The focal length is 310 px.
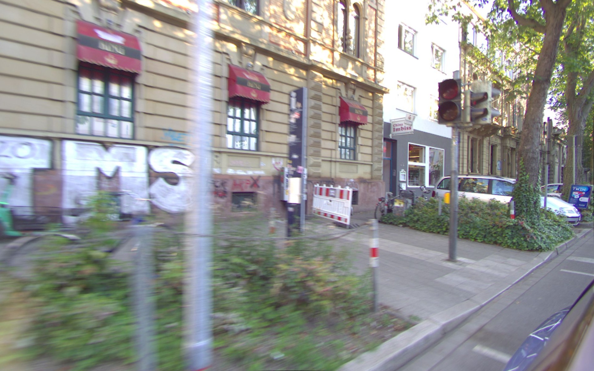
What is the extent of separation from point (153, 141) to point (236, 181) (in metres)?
2.42

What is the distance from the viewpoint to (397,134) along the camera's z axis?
47.6 ft

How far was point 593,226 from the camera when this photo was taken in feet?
35.1

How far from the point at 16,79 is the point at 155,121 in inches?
99.9

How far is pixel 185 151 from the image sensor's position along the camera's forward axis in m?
7.97

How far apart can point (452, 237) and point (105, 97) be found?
862cm

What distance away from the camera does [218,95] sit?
7.36 feet

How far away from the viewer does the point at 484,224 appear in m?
7.50

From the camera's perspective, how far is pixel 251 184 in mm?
9153

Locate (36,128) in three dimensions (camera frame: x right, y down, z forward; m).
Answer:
(-5.03, -1.00, 6.03)

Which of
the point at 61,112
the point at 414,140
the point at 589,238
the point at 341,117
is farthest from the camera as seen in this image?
the point at 414,140

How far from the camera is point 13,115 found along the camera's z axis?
579cm

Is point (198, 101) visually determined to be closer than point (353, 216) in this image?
Yes

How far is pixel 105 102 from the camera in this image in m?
6.84

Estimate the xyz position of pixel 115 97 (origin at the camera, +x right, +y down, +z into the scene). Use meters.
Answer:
(-4.04, -1.84, 6.98)

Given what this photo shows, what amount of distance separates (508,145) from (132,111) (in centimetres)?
2706

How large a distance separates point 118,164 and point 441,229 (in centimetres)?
811

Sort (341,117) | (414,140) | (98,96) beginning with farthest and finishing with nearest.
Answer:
(414,140) → (341,117) → (98,96)

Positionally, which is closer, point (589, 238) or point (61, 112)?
point (61, 112)

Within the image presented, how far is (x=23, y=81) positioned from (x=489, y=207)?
1106 cm

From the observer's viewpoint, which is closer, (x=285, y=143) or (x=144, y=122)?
(x=144, y=122)

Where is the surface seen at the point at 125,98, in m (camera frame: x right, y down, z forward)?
(-3.89, -1.86, 7.11)

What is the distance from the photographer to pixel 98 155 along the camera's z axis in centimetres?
657
